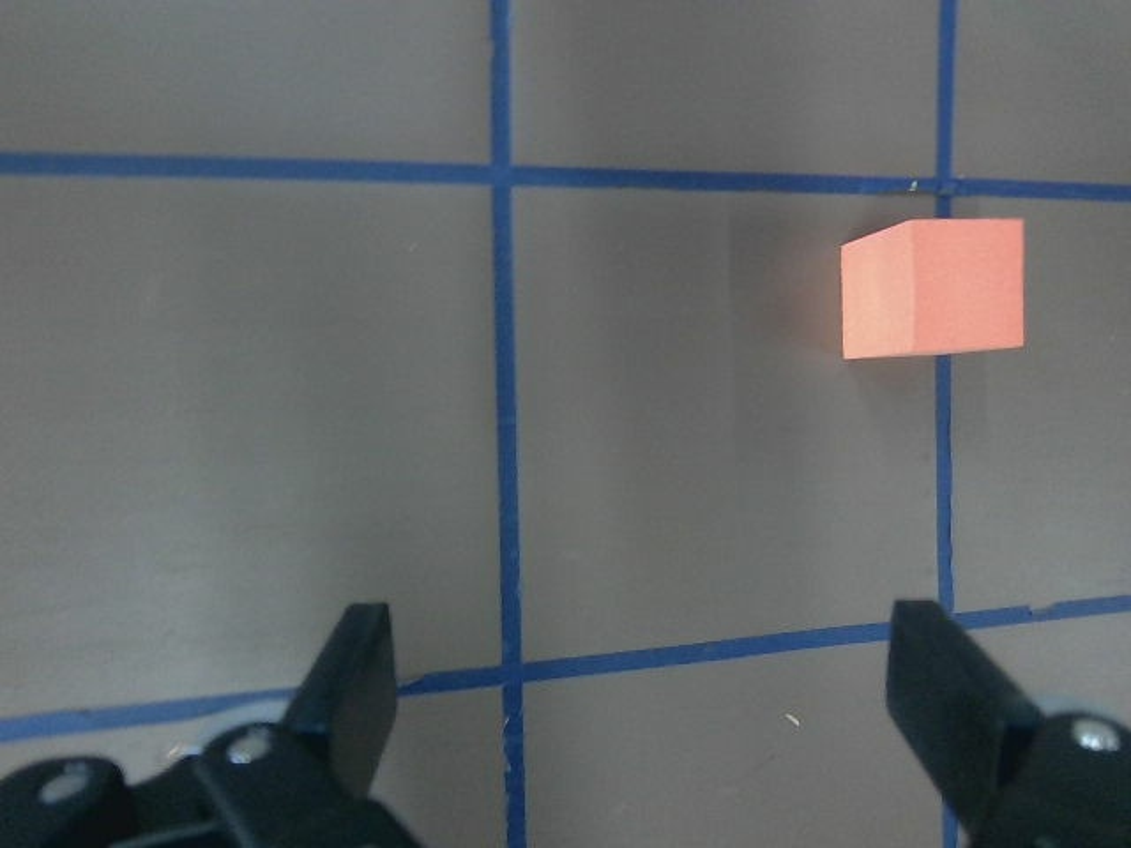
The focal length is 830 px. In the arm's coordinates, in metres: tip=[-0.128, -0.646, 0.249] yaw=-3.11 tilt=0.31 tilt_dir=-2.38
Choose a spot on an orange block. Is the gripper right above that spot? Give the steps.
Orange block: pixel (937, 283)
Spot straight below the gripper: (496, 503)
Offset right in the image ≈ 0.199 m
Offset up in the image ≈ 0.101 m
Image right, in the arm's axes = (cos(yaw), sin(yaw)) = (cos(-3.11), sin(-3.11)) = (-1.000, -0.032)
Image up, in the arm's axes = (-sin(yaw), cos(yaw)) = (0.032, -1.000)
Move = offset right × image right + offset up × image up = 0.199 × (-1.000, -0.032) + 0.101 × (0.032, -1.000) = (-0.196, -0.107) m
Target = tip + move = (-0.128, -0.646) + (-0.196, -0.107) = (-0.324, -0.753) m
Distance to move = √((-0.196)² + (-0.107)²) = 0.223 m
Lined up (within 0.02 m)? 0.223 ≥ 0.02, so no
